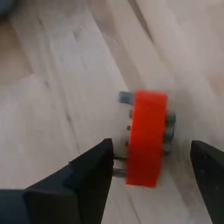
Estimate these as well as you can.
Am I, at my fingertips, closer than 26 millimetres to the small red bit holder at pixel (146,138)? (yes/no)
Yes.
